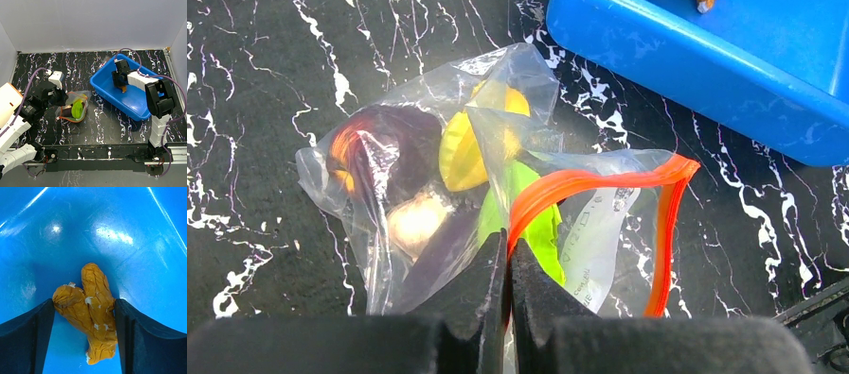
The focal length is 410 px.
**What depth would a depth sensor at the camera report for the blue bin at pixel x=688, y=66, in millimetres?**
Roughly 329mm.

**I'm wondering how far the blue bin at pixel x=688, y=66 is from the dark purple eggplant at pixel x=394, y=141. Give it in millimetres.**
Roughly 244mm.

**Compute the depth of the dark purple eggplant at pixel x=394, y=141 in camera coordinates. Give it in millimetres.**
Roughly 332mm.

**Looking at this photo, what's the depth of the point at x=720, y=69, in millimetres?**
Roughly 316mm.

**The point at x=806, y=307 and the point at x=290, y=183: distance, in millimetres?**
Roughly 503mm.

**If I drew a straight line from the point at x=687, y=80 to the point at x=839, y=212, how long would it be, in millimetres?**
Roughly 252mm.

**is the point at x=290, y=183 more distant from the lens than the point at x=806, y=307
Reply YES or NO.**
NO.

